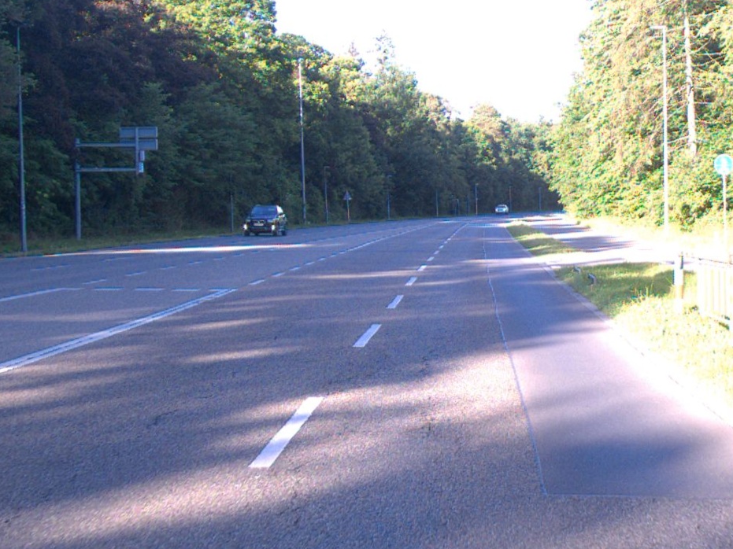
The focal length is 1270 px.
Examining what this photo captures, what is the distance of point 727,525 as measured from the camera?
6.43m

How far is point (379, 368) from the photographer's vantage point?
12.9 metres

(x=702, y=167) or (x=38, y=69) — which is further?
(x=38, y=69)

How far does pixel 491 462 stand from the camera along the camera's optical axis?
26.3ft

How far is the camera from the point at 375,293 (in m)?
24.3

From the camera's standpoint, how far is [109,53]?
6463cm

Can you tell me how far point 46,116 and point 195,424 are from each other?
46.6 m

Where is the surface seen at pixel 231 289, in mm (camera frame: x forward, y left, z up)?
(25555, 2638, -266)

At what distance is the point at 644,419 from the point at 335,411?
7.85ft

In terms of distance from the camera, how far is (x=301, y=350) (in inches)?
572

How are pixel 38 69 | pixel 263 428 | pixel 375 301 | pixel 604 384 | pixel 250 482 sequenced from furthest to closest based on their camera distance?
pixel 38 69 → pixel 375 301 → pixel 604 384 → pixel 263 428 → pixel 250 482

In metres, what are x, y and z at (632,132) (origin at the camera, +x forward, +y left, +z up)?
(74.49, -15.84, 8.05)

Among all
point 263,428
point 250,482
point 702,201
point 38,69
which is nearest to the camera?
point 250,482

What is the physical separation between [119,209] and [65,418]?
58053 mm

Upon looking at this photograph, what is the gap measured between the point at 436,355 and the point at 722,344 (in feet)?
10.4

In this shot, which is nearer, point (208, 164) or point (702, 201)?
point (702, 201)

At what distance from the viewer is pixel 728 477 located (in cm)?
748

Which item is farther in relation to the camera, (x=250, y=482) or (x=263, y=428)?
(x=263, y=428)

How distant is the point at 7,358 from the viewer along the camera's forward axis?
13.8 m

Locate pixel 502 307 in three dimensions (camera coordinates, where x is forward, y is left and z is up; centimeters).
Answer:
(2108, -227, -52)

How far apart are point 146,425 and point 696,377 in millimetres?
5365

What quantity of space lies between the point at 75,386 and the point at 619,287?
14624 millimetres

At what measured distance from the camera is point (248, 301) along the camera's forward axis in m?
21.9
